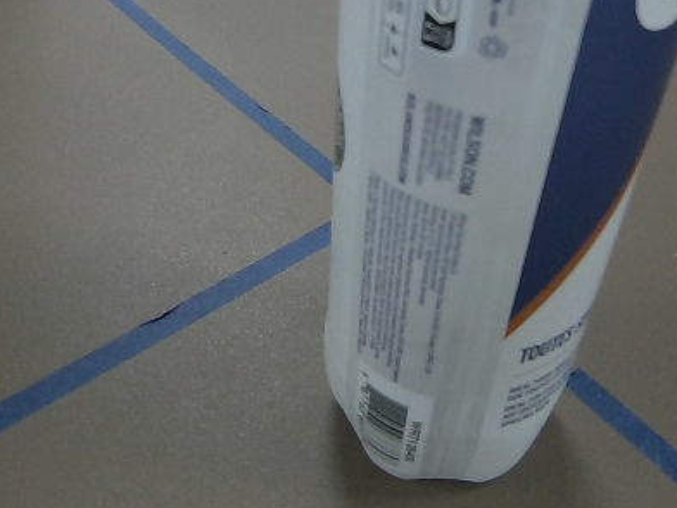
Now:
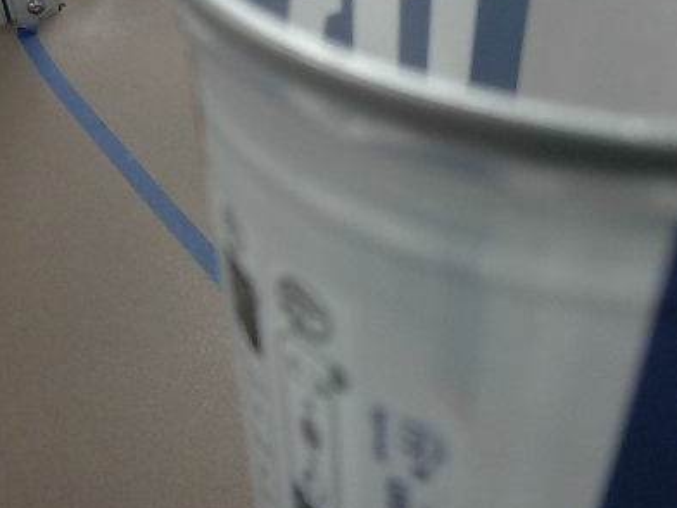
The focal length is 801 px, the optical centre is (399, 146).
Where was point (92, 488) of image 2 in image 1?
[142, 228]
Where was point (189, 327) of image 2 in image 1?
[204, 124]
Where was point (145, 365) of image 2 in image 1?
[172, 149]
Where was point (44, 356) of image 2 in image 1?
[86, 144]
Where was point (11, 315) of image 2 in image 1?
[52, 116]
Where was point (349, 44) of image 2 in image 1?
out of view
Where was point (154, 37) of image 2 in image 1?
out of view
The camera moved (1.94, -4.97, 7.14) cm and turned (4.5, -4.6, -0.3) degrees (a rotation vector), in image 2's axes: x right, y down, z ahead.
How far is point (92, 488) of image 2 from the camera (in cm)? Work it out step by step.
In image 1: (142, 228)
Lens distortion: small
Corrected for the turn = (142, 228) rotated by (-4.5, 4.6, 0.3) degrees = (208, 289)
Parallax in y = 289 - 488 = -199 px
Pixels from centre = 289 - 146 = 143 px
Depth = (focal length · move down - pixels from centre · move ahead) / parallax = (801 · (-4.97) - 143 · 7.14) / (-199) = (-3980.97 - 1021.02) / (-199) = -5001.99 / (-199) = 25.1 cm
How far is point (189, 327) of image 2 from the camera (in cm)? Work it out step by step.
In image 1: (204, 124)
Lens distortion: small
Corrected for the turn = (204, 124) rotated by (-4.5, 4.6, 0.3) degrees = (271, 186)
Parallax in y = 186 - 327 = -141 px
Pixels from centre = 186 - 146 = 40 px
Depth = (focal length · move down - pixels from centre · move ahead) / parallax = (801 · (-4.97) - 40 · 7.14) / (-141) = (-3980.97 - 285.6) / (-141) = -4266.57 / (-141) = 30.3 cm
